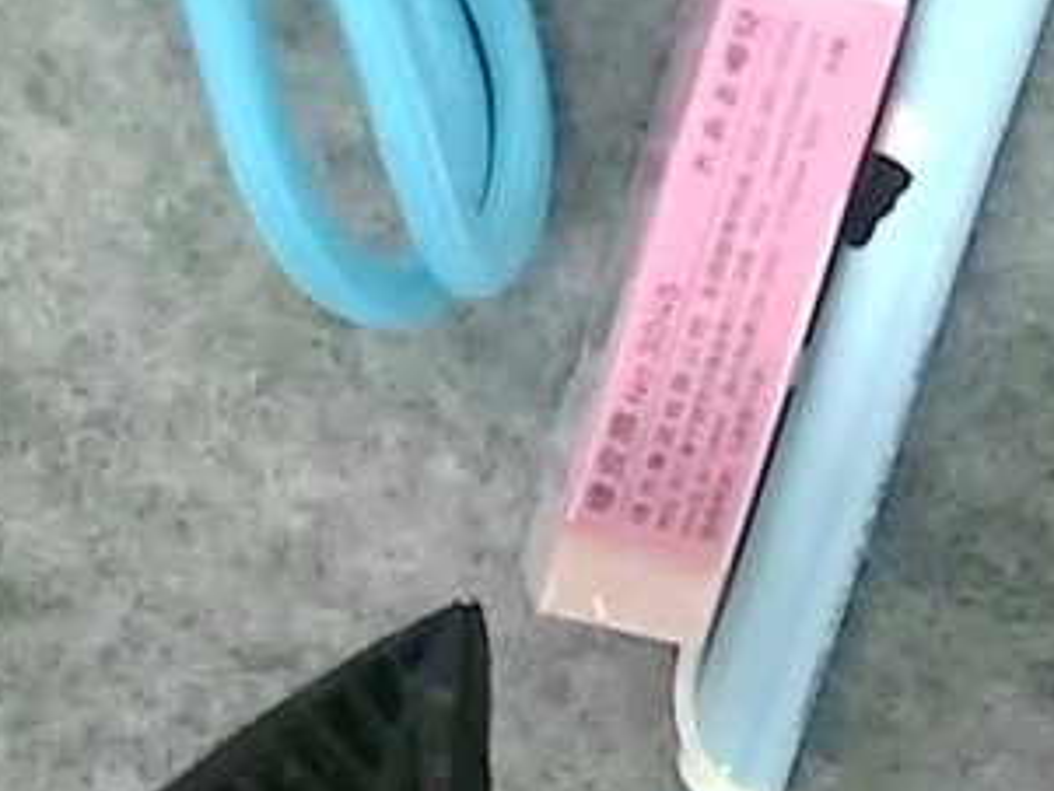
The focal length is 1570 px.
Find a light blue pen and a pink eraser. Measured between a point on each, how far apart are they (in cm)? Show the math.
Light blue pen: pixel (926, 169), depth ≈ 13.8 cm
Pink eraser: pixel (723, 292), depth ≈ 13.4 cm
Gap in the image plane ≈ 2.1 cm
Depth gap = 13.8 - 13.4 = 0.4 cm
Distance = sqrt(gap in the image plane^2 + depth gap^2) = sqrt(2.1^2 + 0.4^2) = 2.1 cm
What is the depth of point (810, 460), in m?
0.14
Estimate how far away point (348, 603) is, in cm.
15.2
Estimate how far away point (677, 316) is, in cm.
13.4
